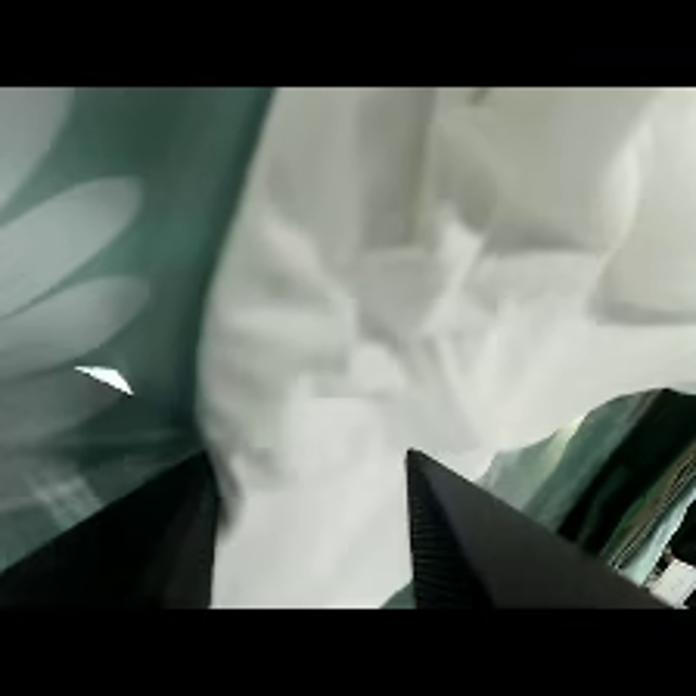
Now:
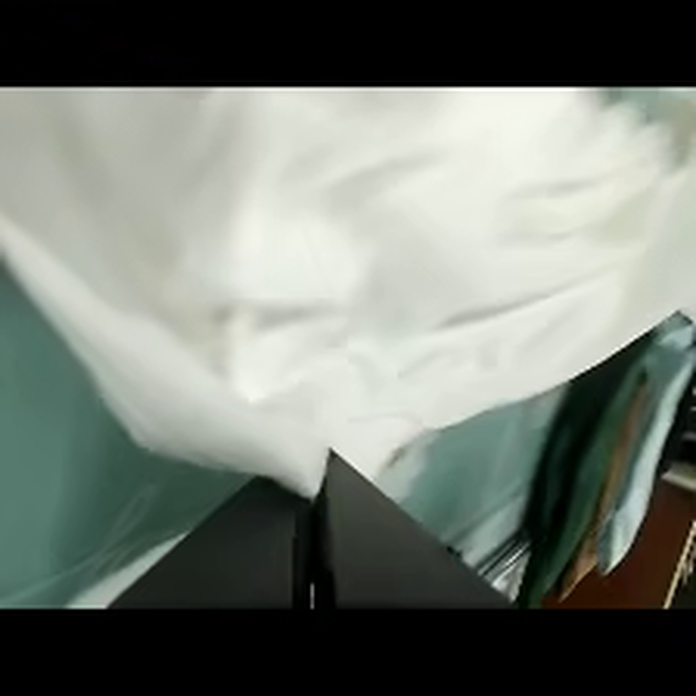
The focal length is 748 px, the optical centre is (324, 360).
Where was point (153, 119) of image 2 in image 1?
out of view
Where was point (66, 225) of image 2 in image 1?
out of view
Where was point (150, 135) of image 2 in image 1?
out of view
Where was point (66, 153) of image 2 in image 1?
out of view
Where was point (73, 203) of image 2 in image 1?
out of view
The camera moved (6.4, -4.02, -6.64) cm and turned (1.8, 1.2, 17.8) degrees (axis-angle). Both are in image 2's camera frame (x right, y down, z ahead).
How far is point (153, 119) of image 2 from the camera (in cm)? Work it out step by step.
Same point in image 1: out of view, so can't triangulate
Estimated depth ≈ 20.7 cm
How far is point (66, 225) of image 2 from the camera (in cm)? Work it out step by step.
Same point in image 1: out of view, so can't triangulate
Estimated depth ≈ 19.7 cm
